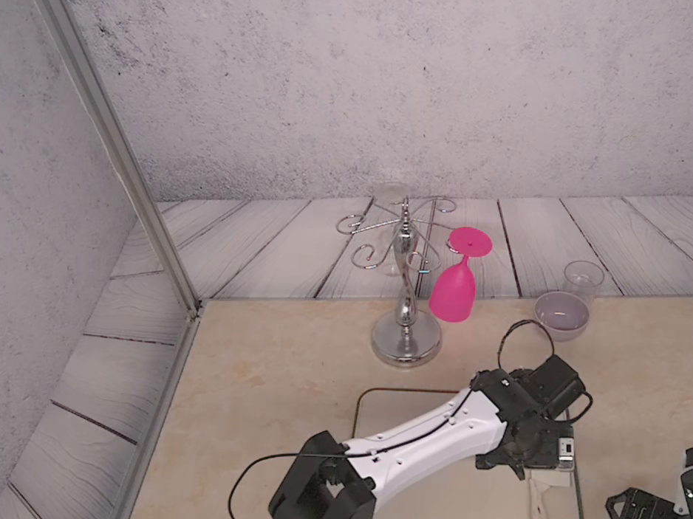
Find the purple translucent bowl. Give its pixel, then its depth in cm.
(560, 315), 116.7 cm
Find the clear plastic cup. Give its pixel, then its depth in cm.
(585, 277), 121.7 cm
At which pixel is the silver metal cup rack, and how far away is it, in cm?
(408, 336), 115.2 cm
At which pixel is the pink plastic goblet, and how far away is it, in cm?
(453, 298), 103.5 cm
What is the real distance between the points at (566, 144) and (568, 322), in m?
0.356
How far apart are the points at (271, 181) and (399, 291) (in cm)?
32.0
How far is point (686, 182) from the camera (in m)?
1.055
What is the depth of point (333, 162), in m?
1.025
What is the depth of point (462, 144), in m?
0.998
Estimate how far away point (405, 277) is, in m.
1.029
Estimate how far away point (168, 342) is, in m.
1.190
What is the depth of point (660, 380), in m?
1.100
